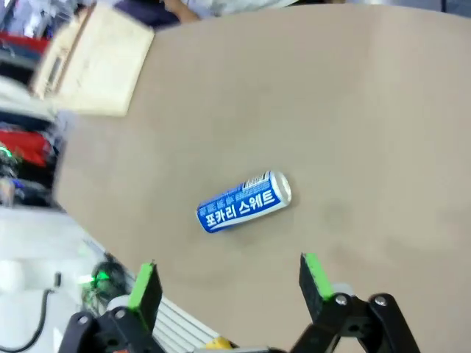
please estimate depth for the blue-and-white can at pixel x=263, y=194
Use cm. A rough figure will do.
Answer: ~33 centimetres.
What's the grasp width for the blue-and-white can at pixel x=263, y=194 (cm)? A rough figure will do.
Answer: ~5 centimetres.
